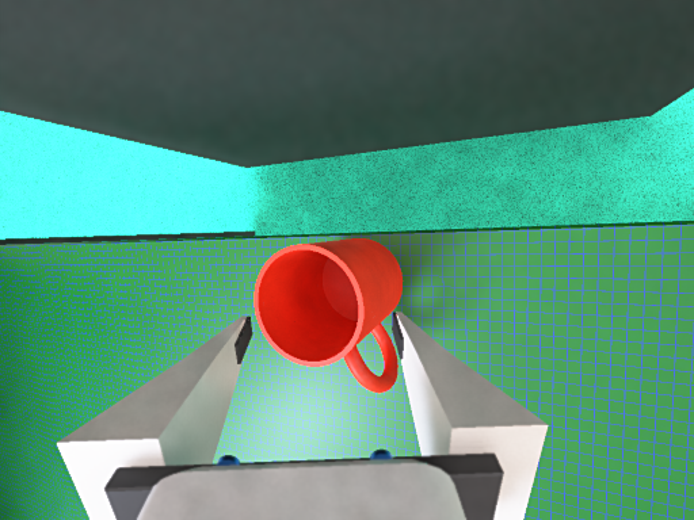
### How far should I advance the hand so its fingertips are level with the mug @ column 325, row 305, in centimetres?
11.2 cm ahead.

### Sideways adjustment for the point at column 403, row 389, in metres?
Around 0.060 m right.

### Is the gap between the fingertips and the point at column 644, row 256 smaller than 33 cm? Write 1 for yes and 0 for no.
1

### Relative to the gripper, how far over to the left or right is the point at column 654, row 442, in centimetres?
Just about 20.8 cm right.

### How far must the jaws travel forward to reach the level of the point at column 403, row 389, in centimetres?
7.9 cm.

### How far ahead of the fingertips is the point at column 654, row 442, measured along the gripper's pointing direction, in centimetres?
1.5 cm.

